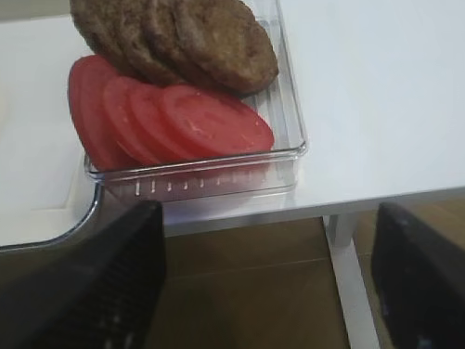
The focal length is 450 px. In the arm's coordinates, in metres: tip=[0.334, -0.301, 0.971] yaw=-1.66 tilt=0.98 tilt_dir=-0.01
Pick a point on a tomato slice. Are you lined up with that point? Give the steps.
Tomato slice: at (213, 123)
Where the gripper would land, going straight down: (297, 345)
Gap right in the picture: about -0.050 m
Gap up in the picture: about 0.129 m
Picture right, in the arm's axes = (cos(yaw), sin(yaw)) = (cos(-1.66), sin(-1.66)) = (-0.089, -0.996)
Picture up, in the arm's axes = (-sin(yaw), cos(yaw)) = (0.996, -0.089)
Move = gap right * picture right + gap up * picture up = -0.050 * (-0.089, -0.996) + 0.129 * (0.996, -0.089) = (0.133, 0.038) m
New position = tip + move = (0.334, -0.301) + (0.133, 0.038) = (0.467, -0.263) m
Length of the move = sqrt(0.133^2 + 0.038^2) = 0.138 m
Lined up (within 0.02 m)? 0.138 >= 0.02, so no
